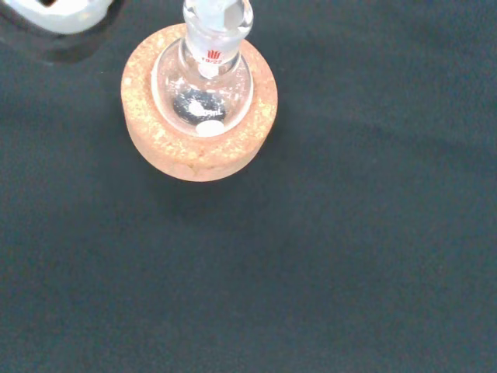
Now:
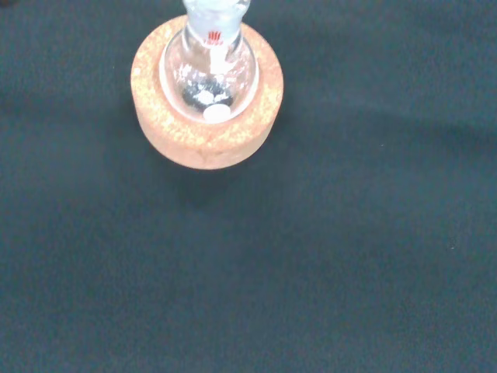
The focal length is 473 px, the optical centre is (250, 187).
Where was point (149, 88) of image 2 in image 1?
[140, 99]
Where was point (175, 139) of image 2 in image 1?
[166, 153]
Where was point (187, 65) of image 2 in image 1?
[181, 78]
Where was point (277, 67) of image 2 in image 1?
[272, 82]
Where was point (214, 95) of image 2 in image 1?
[208, 110]
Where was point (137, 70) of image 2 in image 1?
[128, 80]
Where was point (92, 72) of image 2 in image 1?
[82, 78]
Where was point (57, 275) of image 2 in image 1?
[41, 288]
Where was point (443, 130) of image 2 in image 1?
[435, 147]
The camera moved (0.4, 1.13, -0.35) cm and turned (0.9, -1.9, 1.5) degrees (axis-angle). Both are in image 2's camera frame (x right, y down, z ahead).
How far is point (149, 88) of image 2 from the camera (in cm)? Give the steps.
Same point in image 1: (140, 99)
Lens distortion: small
Corrected for the turn = (140, 99) rotated by (-0.9, 1.9, -1.5) degrees = (155, 110)
Parallax in y = 110 - 88 = 22 px
Pixels from centre = 110 - 187 = -77 px
Depth = (focal length * move down - pixels from centre * move ahead) / parallax = (473 * 1.13 - (-77) * (-0.35)) / 22 = (534.49 - 26.95) / 22 = 507.54 / 22 = 23.1 cm
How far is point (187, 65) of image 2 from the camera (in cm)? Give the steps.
Same point in image 1: (181, 78)
Lens distortion: small
Corrected for the turn = (181, 78) rotated by (-0.9, 1.9, -1.5) degrees = (194, 88)
Parallax in y = 88 - 65 = 23 px
Pixels from centre = 88 - 187 = -99 px
Depth = (focal length * move down - pixels from centre * move ahead) / parallax = (473 * 1.13 - (-99) * (-0.35)) / 23 = (534.49 - 34.65) / 23 = 499.84 / 23 = 21.7 cm
